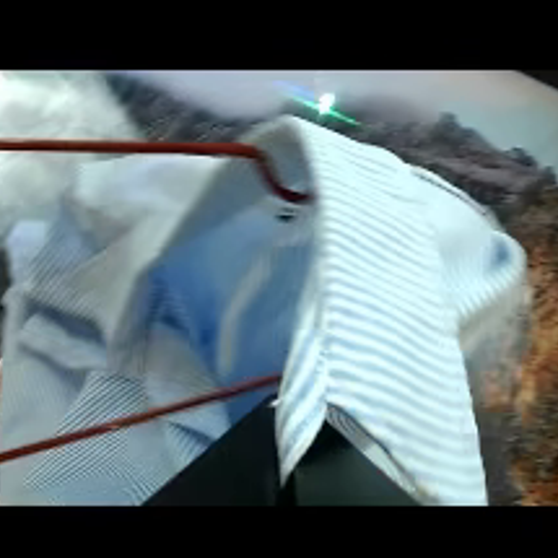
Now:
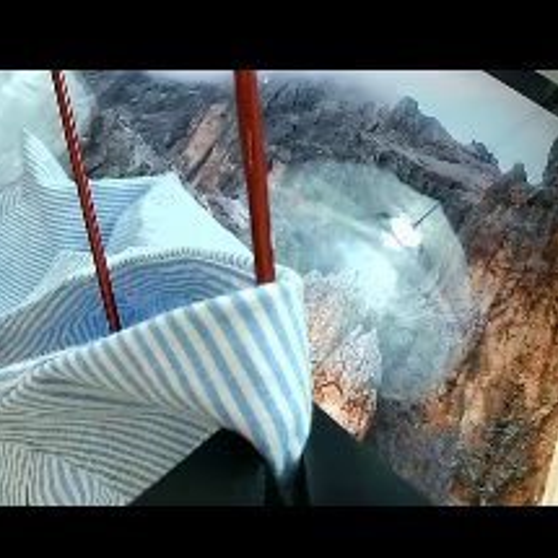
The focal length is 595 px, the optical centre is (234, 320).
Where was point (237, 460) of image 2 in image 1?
on the gripper
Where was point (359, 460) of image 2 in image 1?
on the gripper
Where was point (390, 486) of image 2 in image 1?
on the gripper
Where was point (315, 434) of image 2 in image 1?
on the gripper
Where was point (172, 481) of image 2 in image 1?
on the gripper
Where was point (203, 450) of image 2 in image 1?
on the gripper
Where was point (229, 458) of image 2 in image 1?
on the gripper
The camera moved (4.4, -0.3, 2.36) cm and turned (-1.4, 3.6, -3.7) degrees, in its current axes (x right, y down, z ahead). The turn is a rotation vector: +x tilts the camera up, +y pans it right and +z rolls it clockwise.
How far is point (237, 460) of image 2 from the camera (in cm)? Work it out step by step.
In image 1: it moves with the camera, so can't triangulate
Estimated depth ≈ 12.1 cm
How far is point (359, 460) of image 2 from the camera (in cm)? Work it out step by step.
In image 1: it moves with the camera, so can't triangulate
Estimated depth ≈ 12.2 cm
